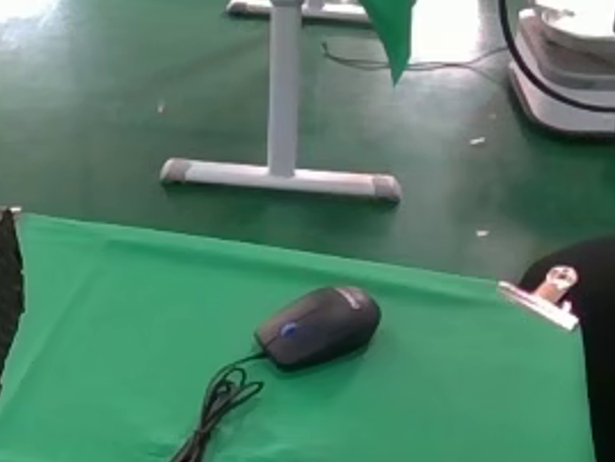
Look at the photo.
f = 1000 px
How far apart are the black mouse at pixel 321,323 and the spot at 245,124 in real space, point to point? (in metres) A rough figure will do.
2.11 m
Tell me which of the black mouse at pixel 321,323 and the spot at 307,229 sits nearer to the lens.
the black mouse at pixel 321,323
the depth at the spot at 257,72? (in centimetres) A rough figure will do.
313 cm
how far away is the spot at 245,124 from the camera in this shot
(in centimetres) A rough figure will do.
287 cm
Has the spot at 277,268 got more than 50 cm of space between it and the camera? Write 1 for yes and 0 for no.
1
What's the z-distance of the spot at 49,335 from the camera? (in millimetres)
823 mm
